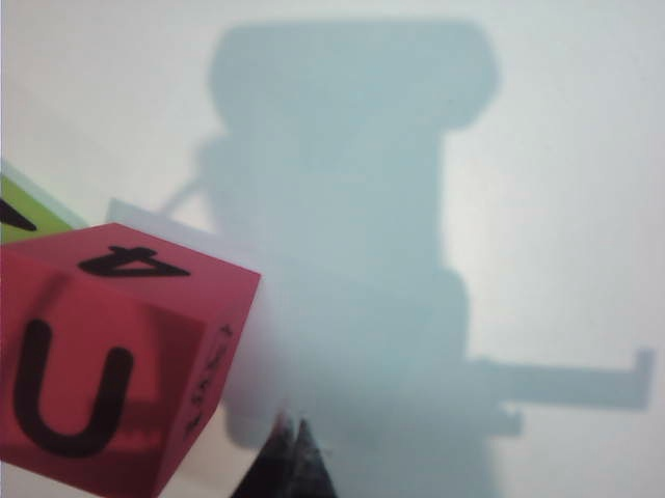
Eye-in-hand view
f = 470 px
Find the depth of the surface at (253, 416). Give it in metres.
around 0.160 m
What's the depth to the surface at (342, 465) (metres)?
around 0.159 m
Can you tell me which is farther away, the surface at (619, 397) or the surface at (82, 271)?
the surface at (619, 397)
